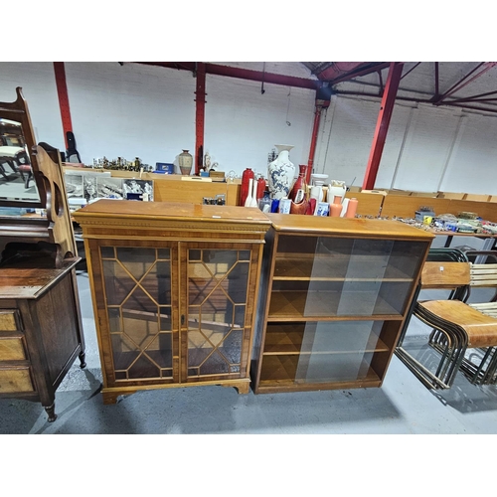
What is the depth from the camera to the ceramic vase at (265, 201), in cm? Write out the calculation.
Opposite edges: (266, 190), (263, 212)
Real size across the line of sight ≈ 18.5 cm
Apparent size = √((266 - 263)² + (212 - 190)²) = 22 px
Focal length ≈ 250 px
Distance from the camera = focal length × real size / apparent size = 250 × 18.5 / 22 = 210.2 cm
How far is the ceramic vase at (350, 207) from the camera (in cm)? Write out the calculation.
Opposite edges: (354, 198), (349, 218)
Real size across the line of sight ≈ 15.5 cm
Apparent size = √((354 - 349)² + (218 - 198)²) = 21 px
Distance from the camera = focal length × real size / apparent size = 250 × 15.5 / 21 = 184.5 cm
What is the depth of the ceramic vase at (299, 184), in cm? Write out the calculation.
Opposite edges: (305, 165), (293, 200)
Real size across the line of sight ≈ 31.2 cm
Apparent size = √((305 - 293)² + (200 - 165)²) = 37 px
Distance from the camera = focal length × real size / apparent size = 250 × 31.2 / 37 = 210.8 cm
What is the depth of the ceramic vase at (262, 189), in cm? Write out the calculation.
Opposite edges: (261, 175), (260, 199)
Real size across the line of sight ≈ 20.2 cm
Apparent size = √((261 - 260)² + (199 - 175)²) = 24 px
Distance from the camera = focal length × real size / apparent size = 250 × 20.2 / 24 = 210.4 cm
